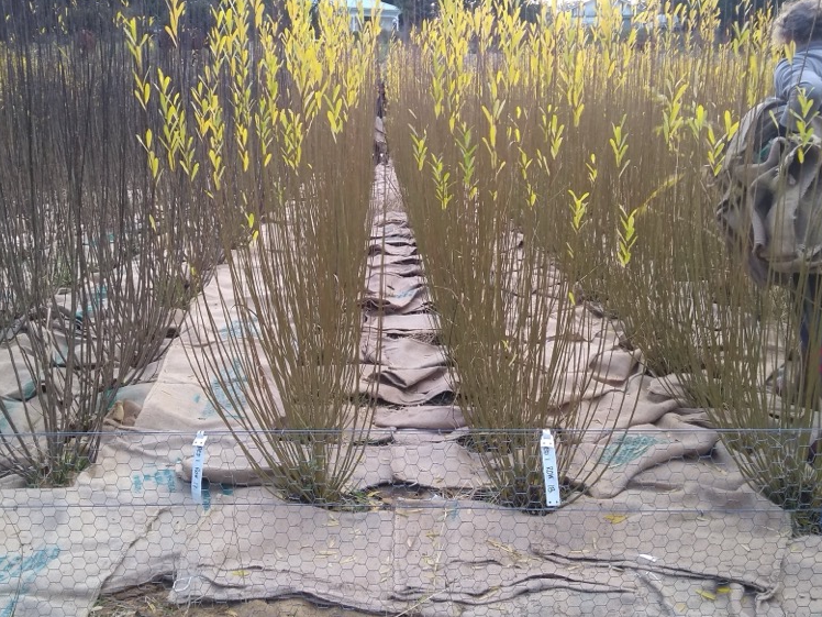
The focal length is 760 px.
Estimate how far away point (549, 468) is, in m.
1.816
